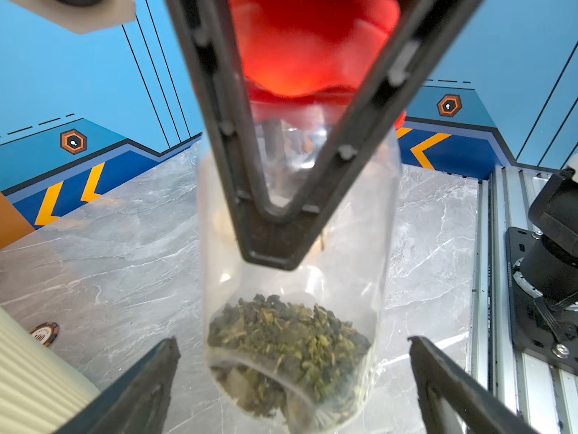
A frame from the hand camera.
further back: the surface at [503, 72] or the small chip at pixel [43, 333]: the surface at [503, 72]
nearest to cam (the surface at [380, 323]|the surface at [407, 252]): the surface at [380, 323]
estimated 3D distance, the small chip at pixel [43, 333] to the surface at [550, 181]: 24 inches
